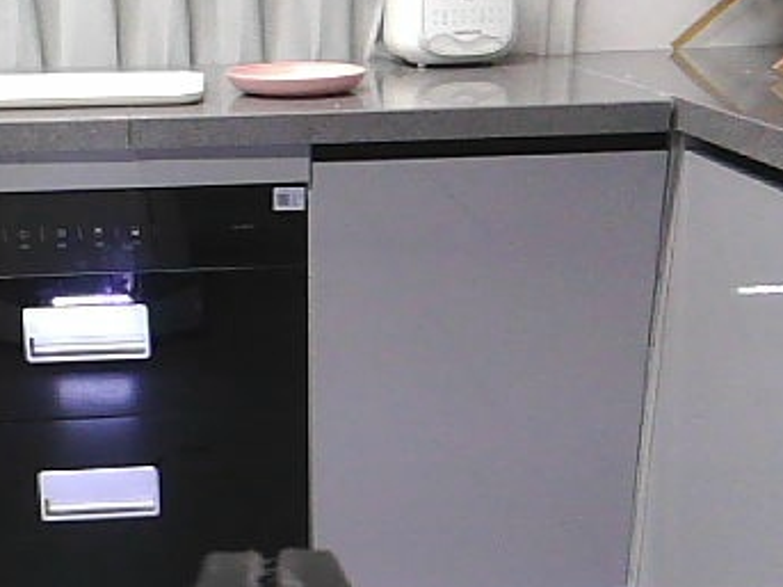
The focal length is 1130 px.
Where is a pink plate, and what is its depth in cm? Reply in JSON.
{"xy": [275, 78], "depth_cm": 150.6}
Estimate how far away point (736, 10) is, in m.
1.992
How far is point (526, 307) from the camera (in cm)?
151.1
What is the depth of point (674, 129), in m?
1.419
